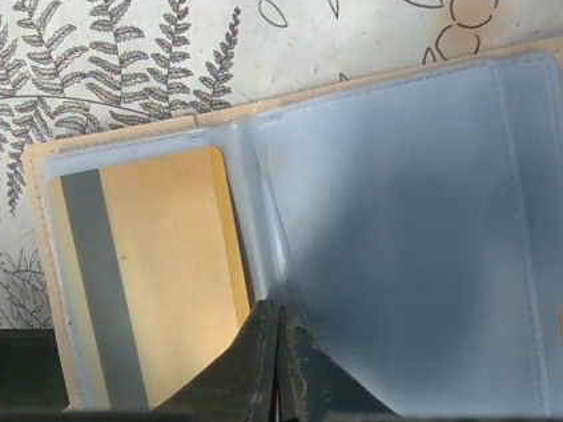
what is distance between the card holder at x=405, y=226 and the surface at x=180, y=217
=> 2.4 in.
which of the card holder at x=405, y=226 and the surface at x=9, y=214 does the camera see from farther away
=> The surface at x=9, y=214.
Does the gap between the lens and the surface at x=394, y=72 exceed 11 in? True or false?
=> False.
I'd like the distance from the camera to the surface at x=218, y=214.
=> 6.0 in.
